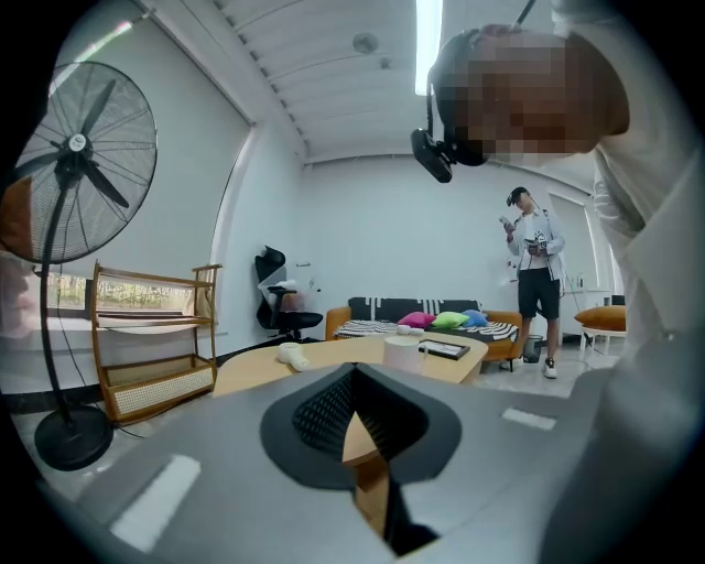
is the camera less than 0.83 ft away from the mug -> No
